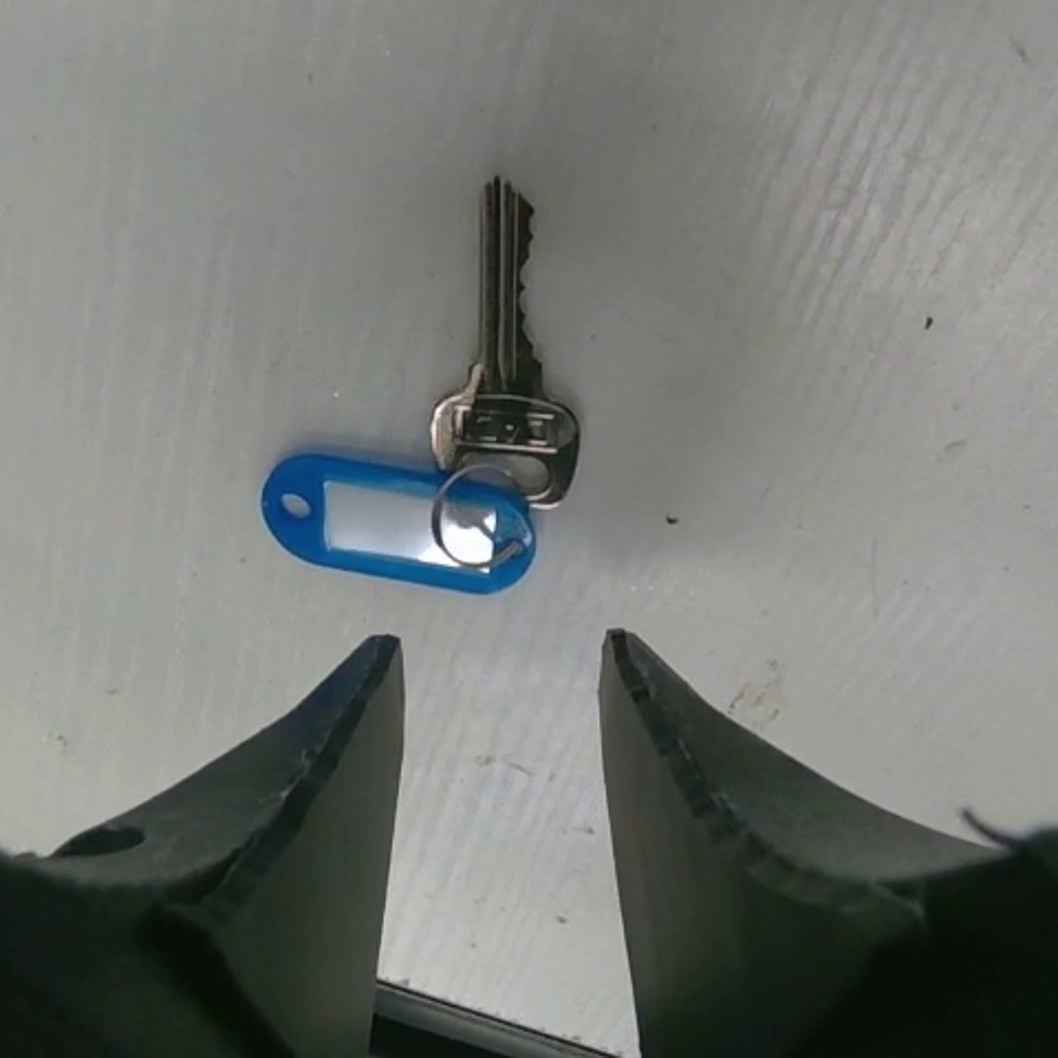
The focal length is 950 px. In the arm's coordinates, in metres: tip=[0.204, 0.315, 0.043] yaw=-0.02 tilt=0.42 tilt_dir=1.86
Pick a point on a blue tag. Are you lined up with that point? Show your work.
Blue tag: at (347, 508)
Spot straight below the gripper: (519, 578)
Gap right in the image ≈ -0.030 m
Gap up in the image ≈ 0.012 m
Image right, in the arm's axes = (cos(yaw), sin(yaw)) = (cos(-0.02), sin(-0.02)) = (1.000, -0.020)
Image up, in the arm's axes = (-sin(yaw), cos(yaw)) = (0.020, 1.000)
Move = gap right · image right + gap up · image up = -0.030 · (1.000, -0.020) + 0.012 · (0.020, 1.000) = (-0.030, 0.013) m
Target = tip + move = (0.204, 0.315) + (-0.030, 0.013) = (0.174, 0.328) m
Length of the move = √((-0.030)² + 0.013²) = 0.033 m
Lined up (within 0.02 m)? 0.033 ≥ 0.02, so no
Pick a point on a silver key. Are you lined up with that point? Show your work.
Silver key: at (503, 428)
Spot straight below the gripper: (519, 578)
Gap right in the image ≈ -0.003 m
Gap up in the image ≈ 0.029 m
Image right, in the arm's axes = (cos(yaw), sin(yaw)) = (cos(-0.02), sin(-0.02)) = (1.000, -0.020)
Image up, in the arm's axes = (-sin(yaw), cos(yaw)) = (0.020, 1.000)
Move = gap right · image right + gap up · image up = -0.003 · (1.000, -0.020) + 0.029 · (0.020, 1.000) = (-0.002, 0.029) m
Target = tip + move = (0.204, 0.315) + (-0.002, 0.029) = (0.202, 0.344) m
Length of the move = √((-0.002)² + 0.029²) = 0.029 m
Lined up (within 0.02 m)? 0.029 ≥ 0.02, so no
